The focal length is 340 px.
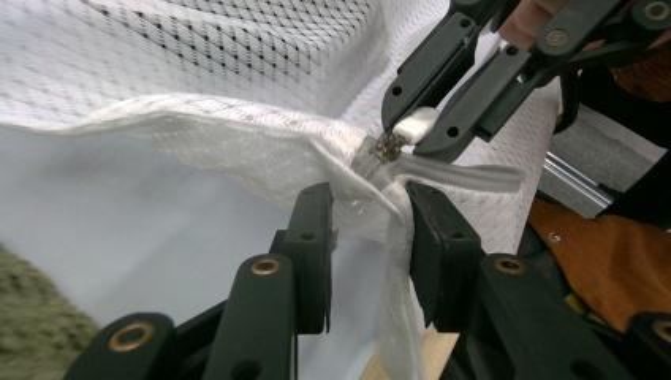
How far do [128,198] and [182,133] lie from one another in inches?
2.92

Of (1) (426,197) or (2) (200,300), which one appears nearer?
(1) (426,197)

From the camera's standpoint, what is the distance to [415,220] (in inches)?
3.42

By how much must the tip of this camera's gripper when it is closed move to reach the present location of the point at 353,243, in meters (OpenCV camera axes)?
(-0.001, 0.020, 0.057)

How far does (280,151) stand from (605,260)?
30.7 centimetres

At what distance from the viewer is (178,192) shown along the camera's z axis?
0.528 ft

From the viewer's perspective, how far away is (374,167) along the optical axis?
94 mm

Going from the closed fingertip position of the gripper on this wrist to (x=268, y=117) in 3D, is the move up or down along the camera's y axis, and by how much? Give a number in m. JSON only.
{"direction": "up", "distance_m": 0.027}

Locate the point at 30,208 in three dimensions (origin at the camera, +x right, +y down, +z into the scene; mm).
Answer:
(-128, 8, 144)

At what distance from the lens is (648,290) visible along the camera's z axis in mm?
259

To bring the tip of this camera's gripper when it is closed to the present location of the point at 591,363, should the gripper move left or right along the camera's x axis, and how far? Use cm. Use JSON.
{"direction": "right", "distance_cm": 2.4}

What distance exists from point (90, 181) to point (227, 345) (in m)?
0.144

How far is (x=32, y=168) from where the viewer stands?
0.151 m

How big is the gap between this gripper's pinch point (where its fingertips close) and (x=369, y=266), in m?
0.061

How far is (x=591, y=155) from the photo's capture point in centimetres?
123.4

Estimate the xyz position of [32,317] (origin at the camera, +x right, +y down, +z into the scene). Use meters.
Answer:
(-0.087, 0.037, 0.099)

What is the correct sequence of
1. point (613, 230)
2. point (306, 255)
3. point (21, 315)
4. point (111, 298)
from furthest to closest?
point (613, 230) > point (111, 298) > point (21, 315) > point (306, 255)

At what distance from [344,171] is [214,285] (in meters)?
0.088

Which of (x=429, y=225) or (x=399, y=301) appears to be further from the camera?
(x=399, y=301)

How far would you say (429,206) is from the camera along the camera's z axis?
0.083m

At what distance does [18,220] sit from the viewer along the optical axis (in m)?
0.140

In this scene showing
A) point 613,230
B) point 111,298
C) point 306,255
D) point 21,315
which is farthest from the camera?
point 613,230

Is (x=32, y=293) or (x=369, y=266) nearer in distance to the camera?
(x=32, y=293)

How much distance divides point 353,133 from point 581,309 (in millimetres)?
278

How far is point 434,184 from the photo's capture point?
97 millimetres

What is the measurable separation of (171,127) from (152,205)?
0.228 ft

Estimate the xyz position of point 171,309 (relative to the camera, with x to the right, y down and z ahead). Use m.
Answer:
(-0.065, 0.048, 0.137)
